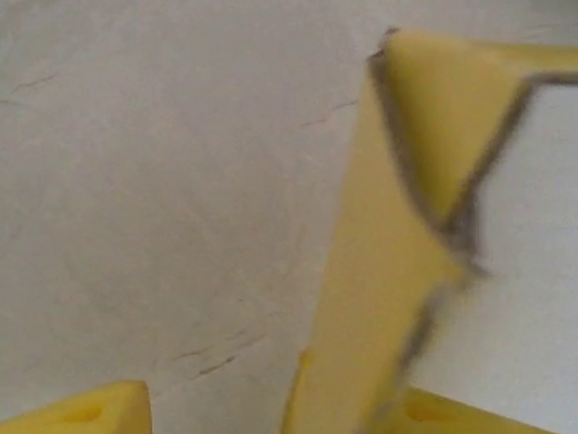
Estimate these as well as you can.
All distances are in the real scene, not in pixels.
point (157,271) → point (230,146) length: 3.0 cm
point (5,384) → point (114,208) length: 3.7 cm
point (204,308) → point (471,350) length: 7.1 cm
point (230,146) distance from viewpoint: 13.2 cm
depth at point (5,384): 11.3 cm
